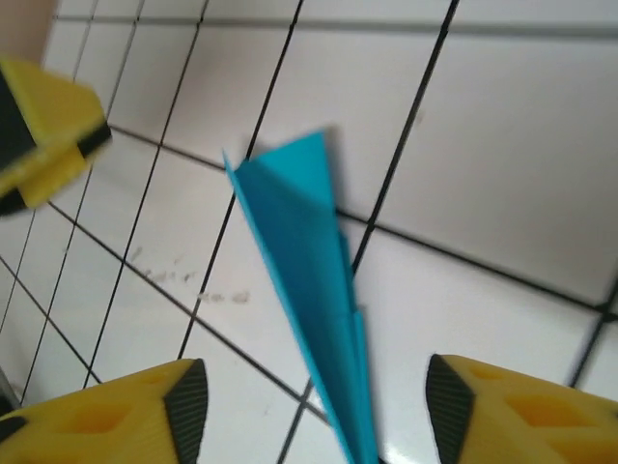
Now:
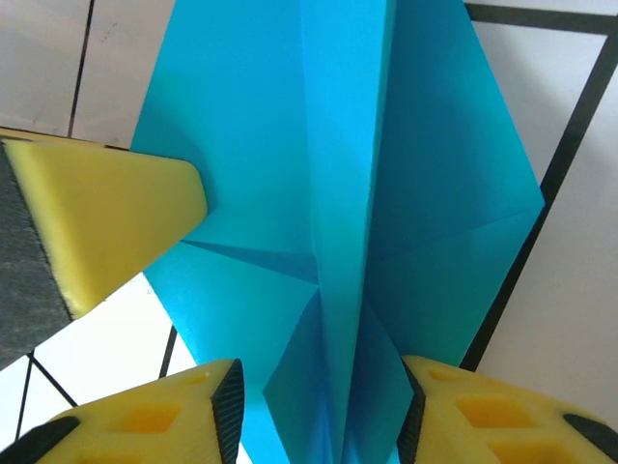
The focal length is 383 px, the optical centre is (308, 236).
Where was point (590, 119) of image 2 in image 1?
[588, 361]
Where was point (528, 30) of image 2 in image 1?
[548, 297]
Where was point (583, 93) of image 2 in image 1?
[583, 344]
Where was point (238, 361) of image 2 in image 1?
on the gripper
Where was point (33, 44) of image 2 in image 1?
[180, 207]
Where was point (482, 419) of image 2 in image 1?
on the gripper
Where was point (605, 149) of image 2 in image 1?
[599, 382]
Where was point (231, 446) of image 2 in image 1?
on the gripper
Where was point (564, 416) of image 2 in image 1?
on the gripper
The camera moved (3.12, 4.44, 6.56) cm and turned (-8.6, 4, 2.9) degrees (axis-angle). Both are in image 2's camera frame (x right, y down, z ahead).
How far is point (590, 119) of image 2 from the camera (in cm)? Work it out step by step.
In image 1: (588, 361)
Lens distortion: small
Without the rotation = (588, 361) rotated by (8.6, -4, -2.9) degrees = (545, 283)
Shift in y = 283 - 119 = 164 px
Pixels from centre = 283 - 236 = 47 px
Depth = (focal length * move down - pixels from centre * move ahead) / shift = (383 * 4.44 - 47 * 6.56) / 164 = (1700.52 - 308.32) / 164 = 1392.2 / 164 = 8.5 cm
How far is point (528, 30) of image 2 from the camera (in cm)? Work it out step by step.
In image 1: (548, 297)
Lens distortion: small
Without the rotation = (548, 297) rotated by (8.6, -4, -2.9) degrees = (511, 227)
Shift in y = 227 - 30 = 197 px
Pixels from centre = 227 - 236 = -9 px
Depth = (focal length * move down - pixels from centre * move ahead) / shift = (383 * 4.44 - (-9) * 6.56) / 197 = (1700.52 - (-59.04)) / 197 = 1759.56 / 197 = 8.9 cm
